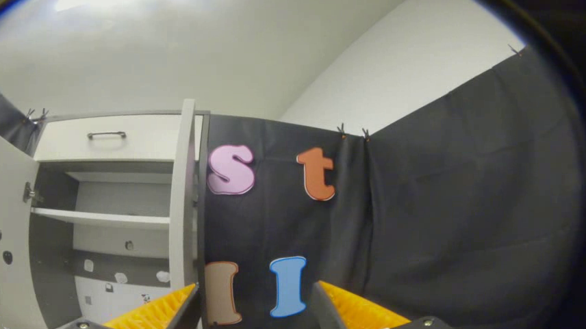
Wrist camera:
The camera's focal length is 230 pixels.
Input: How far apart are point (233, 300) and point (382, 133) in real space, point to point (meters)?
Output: approx 1.109 meters
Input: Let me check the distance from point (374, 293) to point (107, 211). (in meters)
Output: 1.154 meters or so.
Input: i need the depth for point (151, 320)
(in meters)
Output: About 0.065 meters.
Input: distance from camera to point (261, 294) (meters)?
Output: Maybe 0.674 meters.
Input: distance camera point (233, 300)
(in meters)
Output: About 0.623 meters.
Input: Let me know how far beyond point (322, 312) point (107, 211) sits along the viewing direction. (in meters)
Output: Around 0.431 meters deeper.
